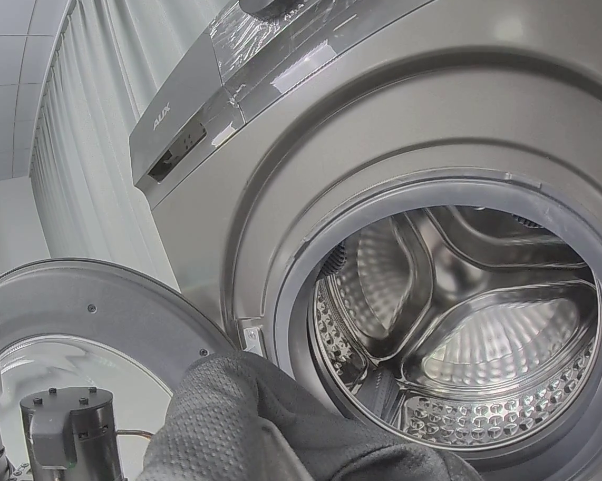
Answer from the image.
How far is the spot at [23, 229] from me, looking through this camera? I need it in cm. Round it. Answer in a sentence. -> The spot at [23, 229] sits 261cm from the camera.
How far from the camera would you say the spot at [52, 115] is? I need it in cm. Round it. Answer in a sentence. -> From the viewpoint of this photo, the spot at [52, 115] is 192cm away.
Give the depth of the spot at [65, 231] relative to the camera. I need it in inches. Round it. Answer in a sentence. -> The camera is separated from the spot at [65, 231] by 86in.
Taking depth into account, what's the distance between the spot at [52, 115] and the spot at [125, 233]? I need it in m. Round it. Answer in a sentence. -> distance from the spot at [52, 115] to the spot at [125, 233] is roughly 1.95m
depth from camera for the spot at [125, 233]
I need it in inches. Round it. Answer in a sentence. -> Seen from the camera, the spot at [125, 233] lies at a depth of 55in.
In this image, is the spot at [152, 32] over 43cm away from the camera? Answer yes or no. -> yes
